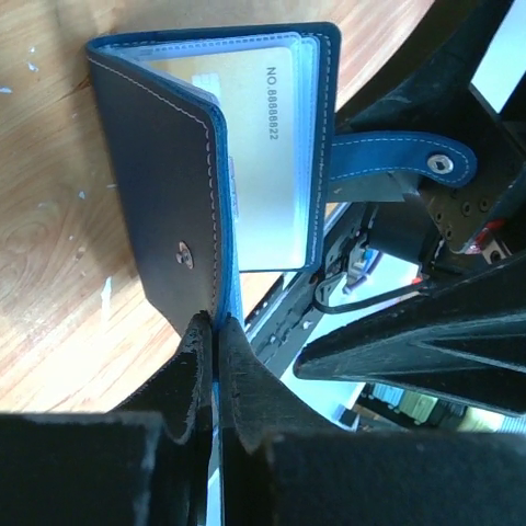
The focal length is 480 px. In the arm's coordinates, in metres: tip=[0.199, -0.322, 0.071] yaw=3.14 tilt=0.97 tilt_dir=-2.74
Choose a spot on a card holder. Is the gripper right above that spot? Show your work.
Card holder: pixel (166, 126)
Going straight down, the gripper lands at: (85, 259)
Error right in the picture ≈ -0.003 m
Error up in the picture ≈ 0.060 m
Picture right, in the arm's axes = (cos(yaw), sin(yaw)) = (cos(3.14), sin(3.14)) = (-1.000, 0.002)
Picture up, in the arm's axes = (-sin(yaw), cos(yaw)) = (-0.002, -1.000)
Move = error right * picture right + error up * picture up = -0.003 * (-1.000, 0.002) + 0.060 * (-0.002, -1.000) = (0.003, -0.060) m
Target = tip + move = (0.199, -0.322) + (0.003, -0.060) = (0.202, -0.382) m
Length of the move = sqrt(0.003^2 + (-0.060)^2) = 0.060 m
Lined up (within 0.02 m)? 0.060 >= 0.02, so no
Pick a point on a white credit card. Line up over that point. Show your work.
White credit card: pixel (249, 73)
Going straight down, the gripper lands at: (85, 259)
Error right in the picture ≈ 0.033 m
Error up in the picture ≈ 0.068 m
Picture right, in the arm's axes = (cos(yaw), sin(yaw)) = (cos(3.14), sin(3.14)) = (-1.000, 0.002)
Picture up, in the arm's axes = (-sin(yaw), cos(yaw)) = (-0.002, -1.000)
Move = error right * picture right + error up * picture up = 0.033 * (-1.000, 0.002) + 0.068 * (-0.002, -1.000) = (-0.033, -0.068) m
Target = tip + move = (0.199, -0.322) + (-0.033, -0.068) = (0.166, -0.390) m
Length of the move = sqrt((-0.033)^2 + (-0.068)^2) = 0.076 m
Lined up to begin with (within 0.02 m)? 0.076 >= 0.02, so no
